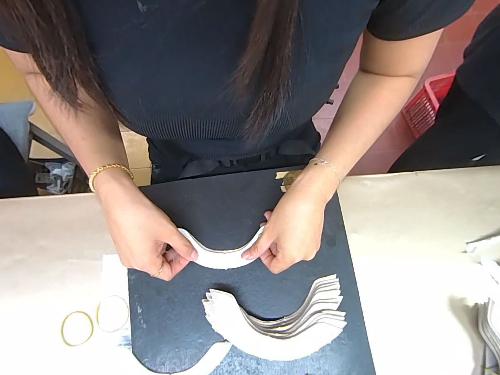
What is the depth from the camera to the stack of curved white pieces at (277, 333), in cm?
30.8
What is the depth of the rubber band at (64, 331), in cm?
33.5
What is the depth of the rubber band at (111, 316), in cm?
34.0
